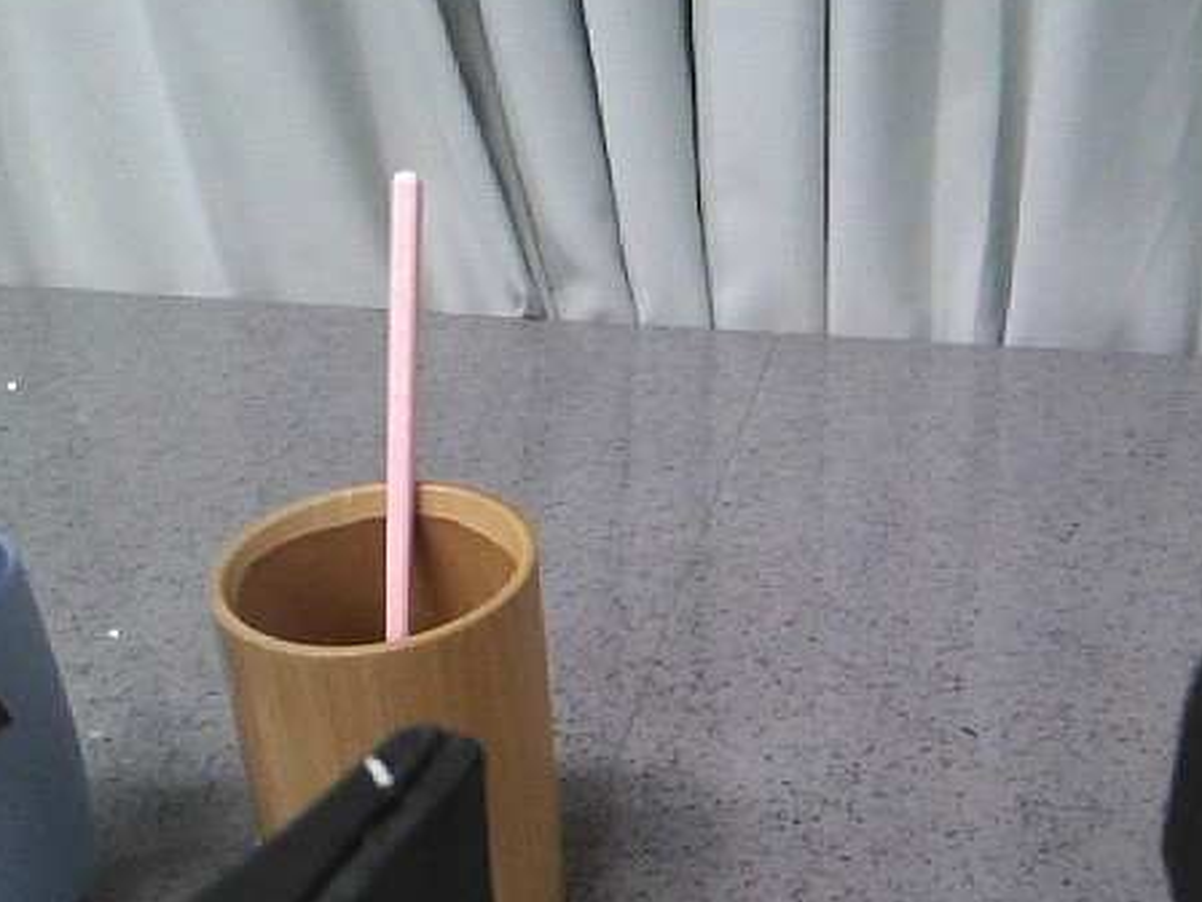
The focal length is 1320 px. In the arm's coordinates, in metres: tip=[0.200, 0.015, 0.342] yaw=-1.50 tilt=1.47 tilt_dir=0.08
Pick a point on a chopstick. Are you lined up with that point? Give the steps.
Chopstick: at (403, 398)
Spot straight below the gripper: below the image
Offset right in the image ~ -0.115 m
Offset up in the image ~ 0.242 m
Image right, in the arm's axes = (cos(yaw), sin(yaw)) = (cos(-1.50), sin(-1.50)) = (0.071, -0.997)
Image up, in the arm's axes = (-sin(yaw), cos(yaw)) = (0.997, 0.071)
Move = offset right * image right + offset up * image up = -0.115 * (0.071, -0.997) + 0.242 * (0.997, 0.071) = (0.233, 0.132) m
New position = tip + move = (0.200, 0.015) + (0.233, 0.132) = (0.433, 0.147) m
Distance to move = sqrt(0.233**2 + 0.132**2) = 0.268 m
Lined up (within 0.02 m)? 0.268 >= 0.02, so no
